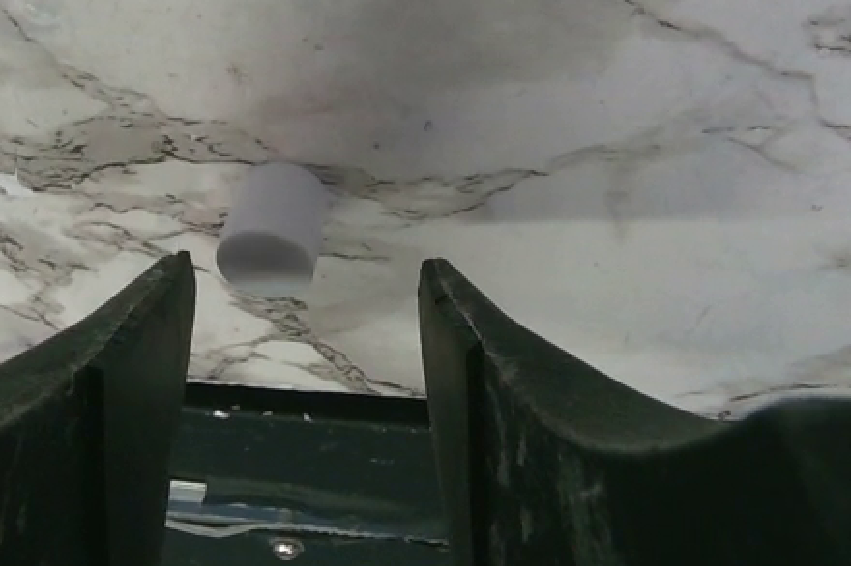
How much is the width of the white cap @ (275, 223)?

The width across the white cap @ (275, 223) works out to 1.8 cm.

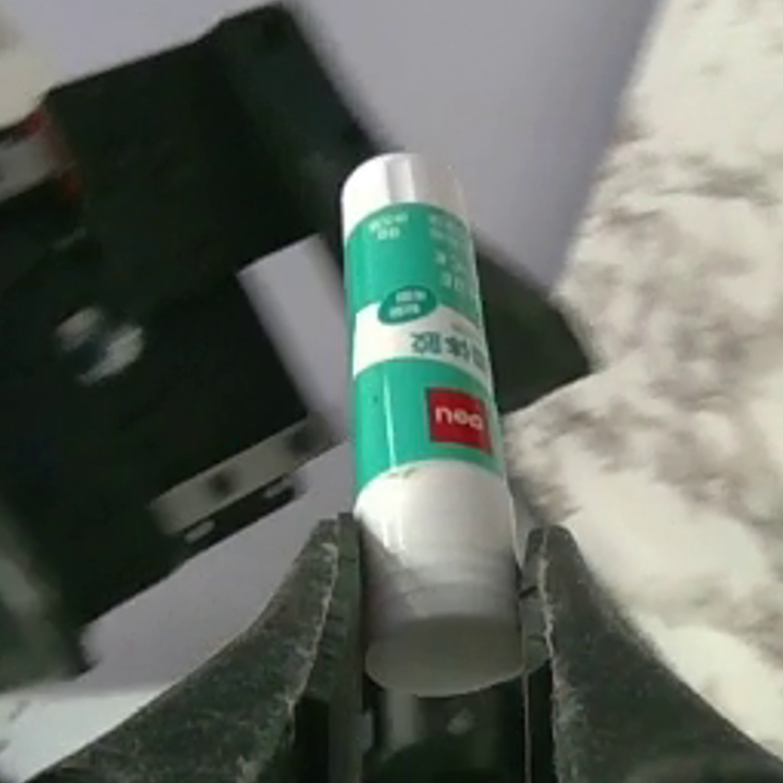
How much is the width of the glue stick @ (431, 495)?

The width across the glue stick @ (431, 495) works out to 1.8 cm.

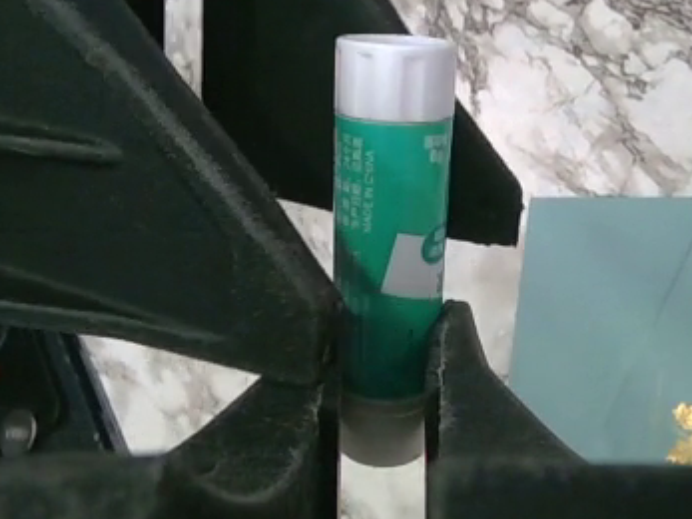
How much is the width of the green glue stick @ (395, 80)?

The width across the green glue stick @ (395, 80) works out to 1.8 cm.

